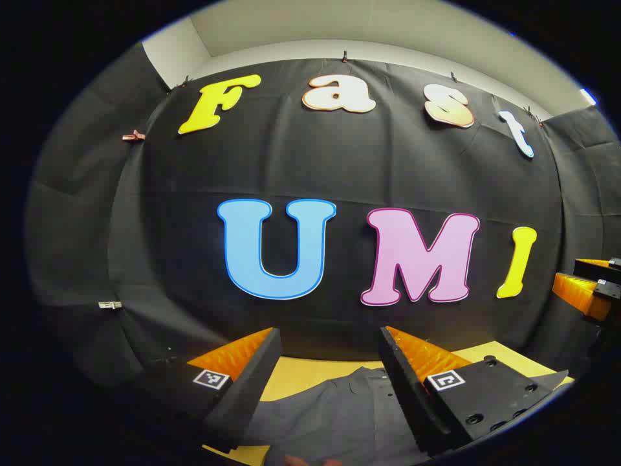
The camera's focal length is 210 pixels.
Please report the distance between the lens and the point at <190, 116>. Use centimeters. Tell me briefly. The camera is separated from the point at <190, 116> by 56.9 cm.
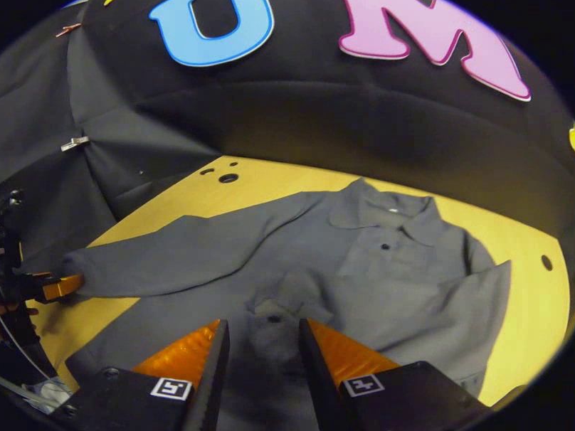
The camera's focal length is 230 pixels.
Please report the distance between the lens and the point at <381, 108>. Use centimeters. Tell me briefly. The camera is separated from the point at <381, 108> by 35.5 cm.
